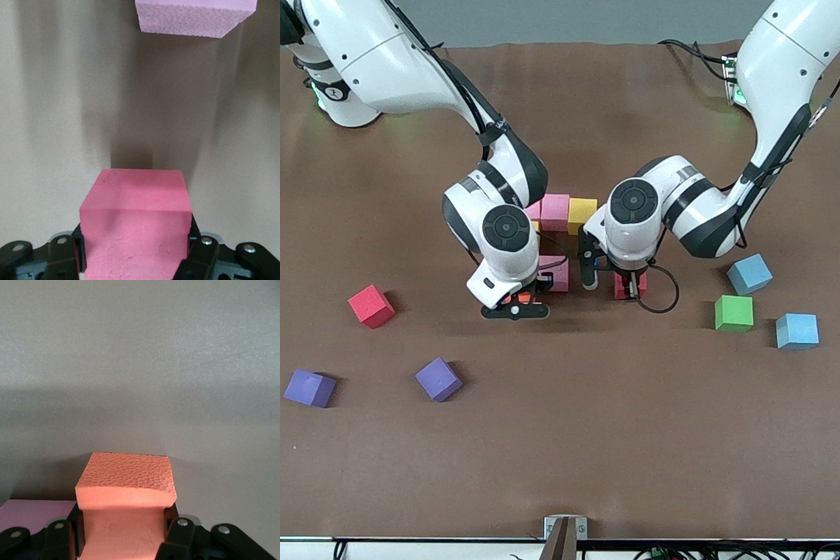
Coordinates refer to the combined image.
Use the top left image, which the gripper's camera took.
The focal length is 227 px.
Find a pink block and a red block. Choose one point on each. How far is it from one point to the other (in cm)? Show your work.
Pink block: at (193, 14), depth ≈ 12.0 cm
Red block: at (135, 216), depth ≈ 11.6 cm
Difference across the image ≈ 11.1 cm
Depth difference = 12.0 - 11.6 = 0.4 cm
Distance = sqrt(difference across the image^2 + depth difference^2) = sqrt(11.1^2 + 0.4^2) = 11.1 cm
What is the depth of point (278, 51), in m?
0.168
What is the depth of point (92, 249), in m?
0.120
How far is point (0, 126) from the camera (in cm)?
18.2
